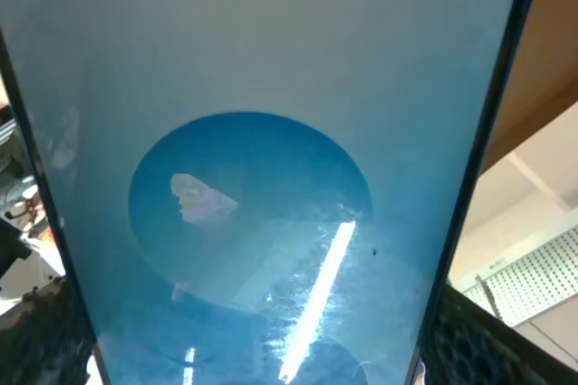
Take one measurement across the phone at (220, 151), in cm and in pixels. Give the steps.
True size ≈ 7.5 cm
Edge pixels: (29, 151), (484, 151)
Apparent size = 484 - 29 = 455 px
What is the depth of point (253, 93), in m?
0.065
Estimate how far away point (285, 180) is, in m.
0.072
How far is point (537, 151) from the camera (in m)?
2.099
